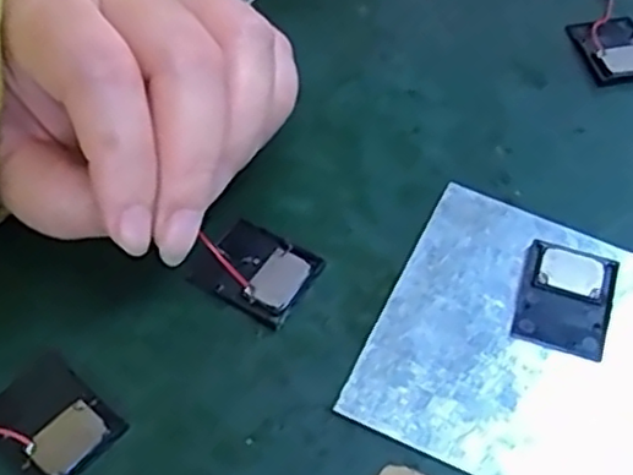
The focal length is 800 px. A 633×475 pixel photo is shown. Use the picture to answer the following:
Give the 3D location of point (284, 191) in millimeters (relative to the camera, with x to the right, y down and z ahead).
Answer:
(-9, -14, 240)

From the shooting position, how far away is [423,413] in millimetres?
199

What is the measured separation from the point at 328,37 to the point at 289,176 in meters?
0.064

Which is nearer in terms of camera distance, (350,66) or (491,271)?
(491,271)

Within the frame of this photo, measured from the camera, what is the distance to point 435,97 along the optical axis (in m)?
0.264

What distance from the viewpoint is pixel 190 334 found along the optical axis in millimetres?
216

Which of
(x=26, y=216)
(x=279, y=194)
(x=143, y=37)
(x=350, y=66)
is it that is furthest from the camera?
(x=350, y=66)

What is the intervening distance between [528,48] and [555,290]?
0.103m

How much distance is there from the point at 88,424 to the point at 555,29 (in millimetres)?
204

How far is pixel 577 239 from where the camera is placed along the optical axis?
22.4 cm

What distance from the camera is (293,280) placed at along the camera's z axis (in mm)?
219

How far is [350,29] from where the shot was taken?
11.10 inches

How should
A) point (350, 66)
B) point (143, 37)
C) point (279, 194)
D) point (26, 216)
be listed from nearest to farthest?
point (143, 37), point (26, 216), point (279, 194), point (350, 66)

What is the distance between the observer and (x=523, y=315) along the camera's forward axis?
0.697ft

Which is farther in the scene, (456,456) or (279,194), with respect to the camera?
(279,194)

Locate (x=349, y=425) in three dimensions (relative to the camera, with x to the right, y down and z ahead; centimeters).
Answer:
(0.8, 4.7, 19.9)

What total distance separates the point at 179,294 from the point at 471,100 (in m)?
0.115

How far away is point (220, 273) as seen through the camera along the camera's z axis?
0.223 meters

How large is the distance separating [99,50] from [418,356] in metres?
0.107

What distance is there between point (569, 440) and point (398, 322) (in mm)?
52

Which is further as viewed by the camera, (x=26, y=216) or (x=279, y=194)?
(x=279, y=194)

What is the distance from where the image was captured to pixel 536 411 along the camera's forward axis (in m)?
0.198

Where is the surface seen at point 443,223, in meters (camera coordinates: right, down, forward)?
(0.037, -0.004, 0.230)
